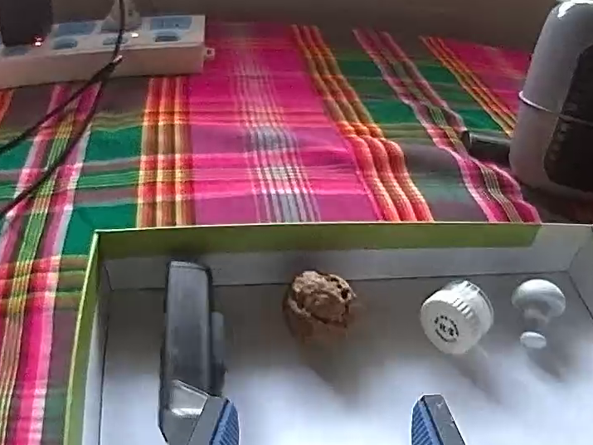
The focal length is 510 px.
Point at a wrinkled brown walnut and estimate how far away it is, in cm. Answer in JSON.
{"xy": [322, 301], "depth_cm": 19.4}
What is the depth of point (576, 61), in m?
0.246
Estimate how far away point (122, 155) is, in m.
0.279
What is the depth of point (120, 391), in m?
0.180
